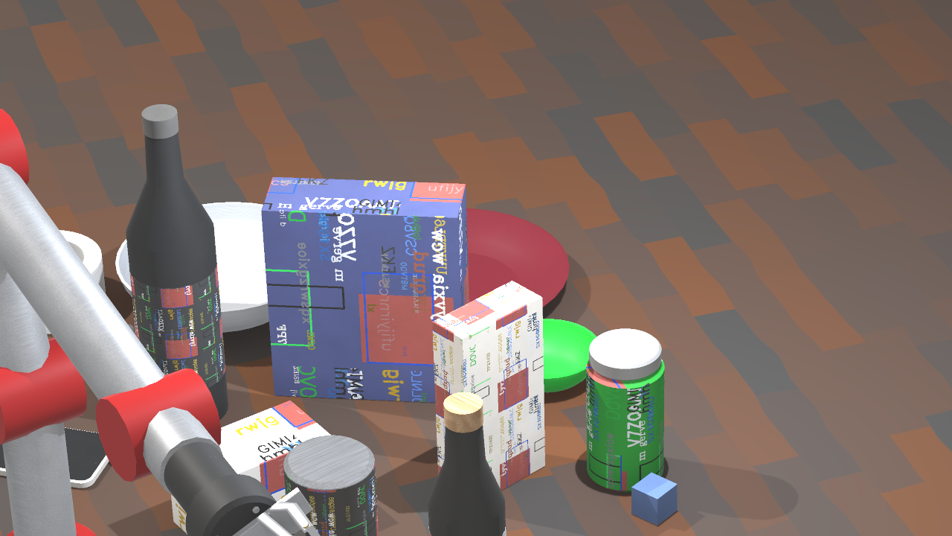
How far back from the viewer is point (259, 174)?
10.234ft

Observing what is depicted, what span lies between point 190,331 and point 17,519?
0.27m

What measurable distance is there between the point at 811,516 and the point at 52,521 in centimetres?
63.4

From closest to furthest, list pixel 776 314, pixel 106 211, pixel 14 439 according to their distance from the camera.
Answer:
pixel 14 439 < pixel 776 314 < pixel 106 211

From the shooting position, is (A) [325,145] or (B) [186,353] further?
(A) [325,145]

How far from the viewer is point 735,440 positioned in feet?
8.86

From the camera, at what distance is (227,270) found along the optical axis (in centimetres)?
295.3

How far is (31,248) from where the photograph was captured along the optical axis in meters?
2.35

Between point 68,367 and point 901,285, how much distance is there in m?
0.87

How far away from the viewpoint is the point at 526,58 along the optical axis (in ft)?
10.88

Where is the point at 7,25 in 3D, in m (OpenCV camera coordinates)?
(-0.517, -0.267, 3.414)

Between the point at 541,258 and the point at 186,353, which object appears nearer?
the point at 186,353

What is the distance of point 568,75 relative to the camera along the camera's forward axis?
3.28m

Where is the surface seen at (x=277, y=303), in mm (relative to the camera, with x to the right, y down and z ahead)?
(-175, 31, 2725)

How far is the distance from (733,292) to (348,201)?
0.42 metres

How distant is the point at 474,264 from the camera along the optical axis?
9.691ft

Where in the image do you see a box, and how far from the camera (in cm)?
(499, 372), 258.3 cm

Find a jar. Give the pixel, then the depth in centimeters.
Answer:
(625, 409), 258.8 centimeters

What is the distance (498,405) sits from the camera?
259.9 cm
